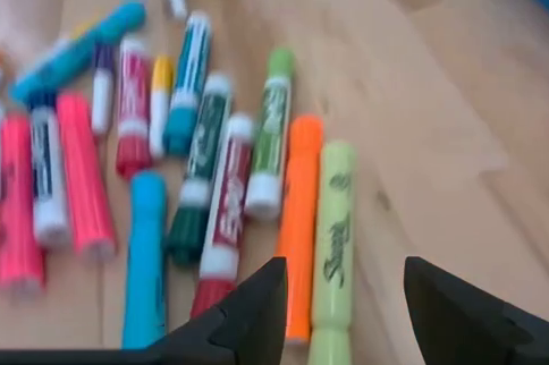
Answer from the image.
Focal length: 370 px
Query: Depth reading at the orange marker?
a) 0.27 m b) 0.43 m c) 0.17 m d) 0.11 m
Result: c) 0.17 m
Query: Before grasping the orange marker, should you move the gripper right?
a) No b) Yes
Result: a) No
